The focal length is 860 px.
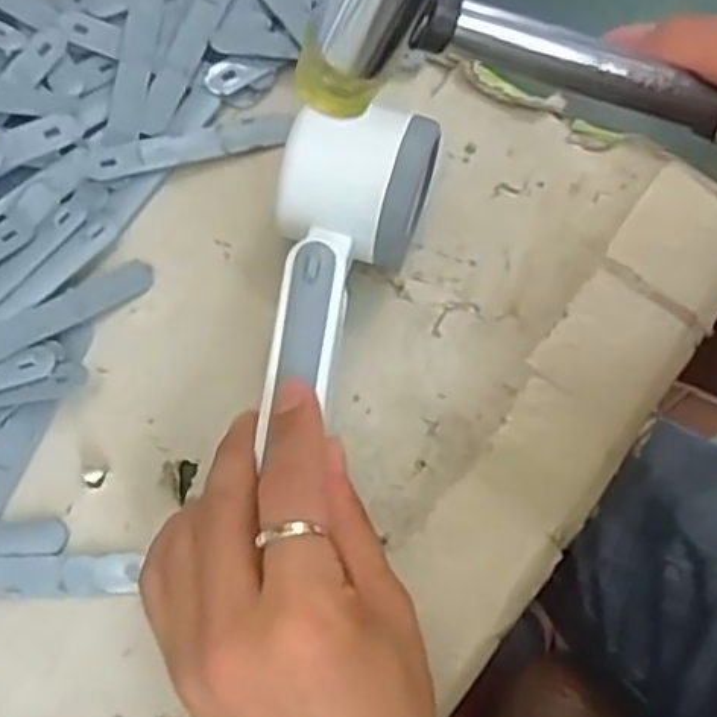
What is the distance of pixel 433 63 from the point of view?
1.339ft

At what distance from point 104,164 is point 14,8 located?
9.4 centimetres

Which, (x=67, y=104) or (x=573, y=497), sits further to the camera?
(x=67, y=104)

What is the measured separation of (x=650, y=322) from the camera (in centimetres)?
37.0

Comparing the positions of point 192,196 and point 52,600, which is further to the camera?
point 192,196

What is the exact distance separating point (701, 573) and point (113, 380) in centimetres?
35.4

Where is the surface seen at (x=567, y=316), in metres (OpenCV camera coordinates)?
(0.086, -0.016, 0.369)

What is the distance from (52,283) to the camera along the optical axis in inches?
13.87

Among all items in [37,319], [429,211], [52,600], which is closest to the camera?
[52,600]

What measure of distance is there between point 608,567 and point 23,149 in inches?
16.15

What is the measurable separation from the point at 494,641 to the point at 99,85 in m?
0.294

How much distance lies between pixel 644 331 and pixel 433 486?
0.361 feet

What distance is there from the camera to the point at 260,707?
0.813ft

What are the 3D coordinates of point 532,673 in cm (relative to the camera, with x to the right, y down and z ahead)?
(11.5, 21.1, 56.9)

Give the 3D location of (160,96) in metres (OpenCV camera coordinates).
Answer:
(-0.090, -0.116, 0.391)

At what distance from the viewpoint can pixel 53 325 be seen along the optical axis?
0.347 meters

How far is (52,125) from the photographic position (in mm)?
371

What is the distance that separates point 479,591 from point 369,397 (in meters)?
0.088

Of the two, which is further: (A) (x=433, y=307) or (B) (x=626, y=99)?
(A) (x=433, y=307)

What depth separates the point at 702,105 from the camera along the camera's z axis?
9.55 inches

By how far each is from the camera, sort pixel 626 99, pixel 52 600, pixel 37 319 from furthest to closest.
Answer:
1. pixel 37 319
2. pixel 52 600
3. pixel 626 99

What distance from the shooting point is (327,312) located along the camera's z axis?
317mm

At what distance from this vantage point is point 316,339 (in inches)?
12.26
